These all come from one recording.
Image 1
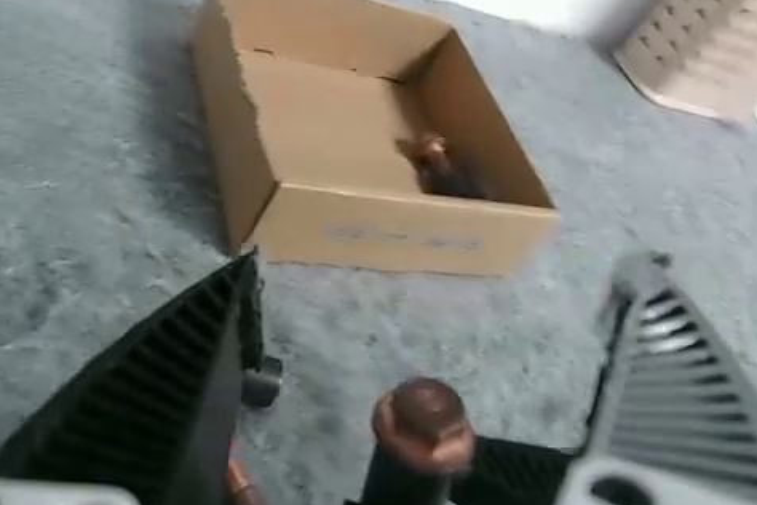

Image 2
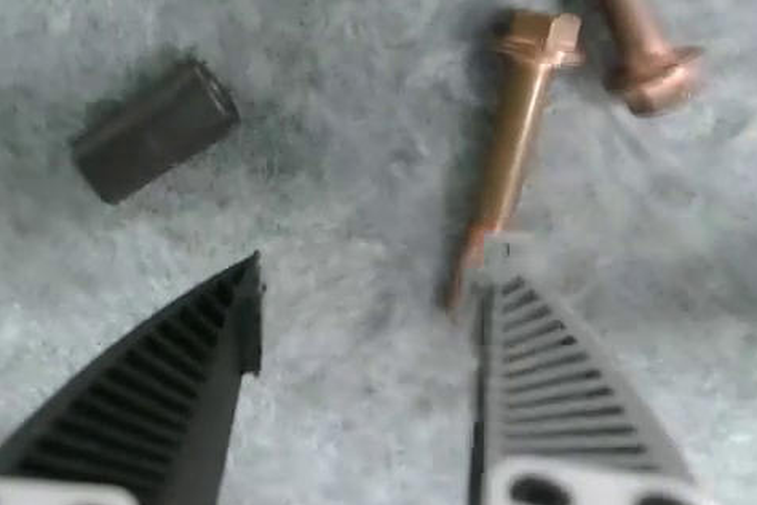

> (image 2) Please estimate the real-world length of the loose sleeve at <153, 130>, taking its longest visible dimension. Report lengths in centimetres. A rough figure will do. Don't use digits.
Four centimetres.
